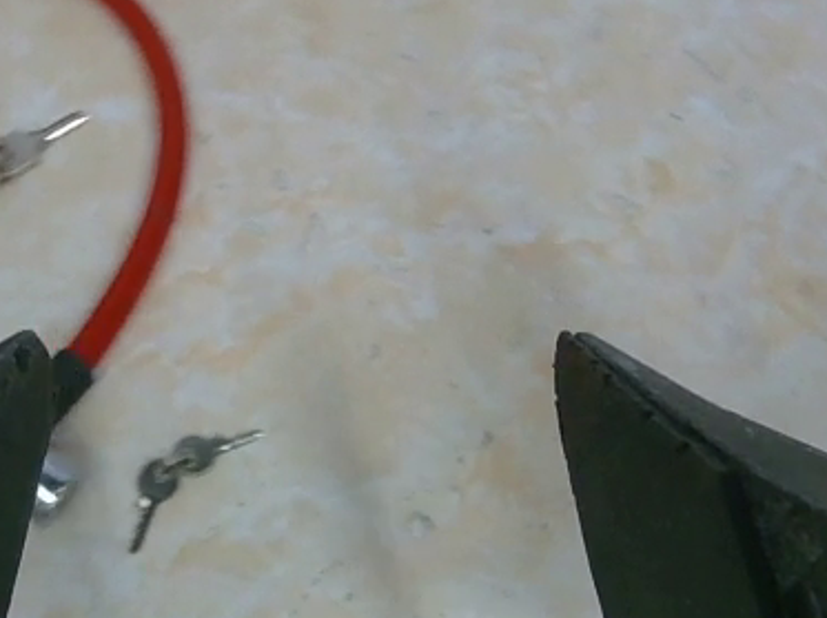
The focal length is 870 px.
[request] What is the lateral distance, with direction, from the gripper tips to the small key at (x=158, y=481) in centimeters?
[reply] left: 5.0 centimetres
[request] how far forward must the claw go to be level with the small key at (x=158, y=481)
[centimeters]
[reply] ~4.9 centimetres
